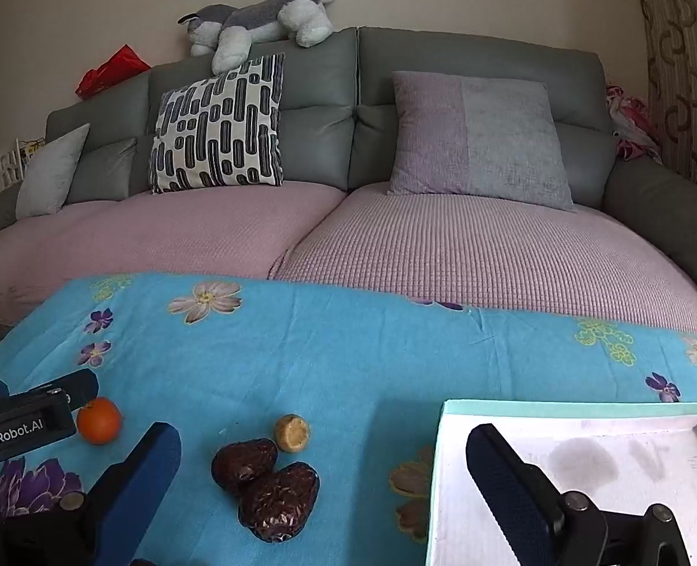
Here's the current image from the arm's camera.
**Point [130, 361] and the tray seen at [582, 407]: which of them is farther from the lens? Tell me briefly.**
Farther: point [130, 361]

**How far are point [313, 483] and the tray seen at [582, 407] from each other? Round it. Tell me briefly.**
Straight line: 19 centimeters.

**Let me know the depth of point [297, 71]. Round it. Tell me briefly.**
Somewhere near 91 centimeters.

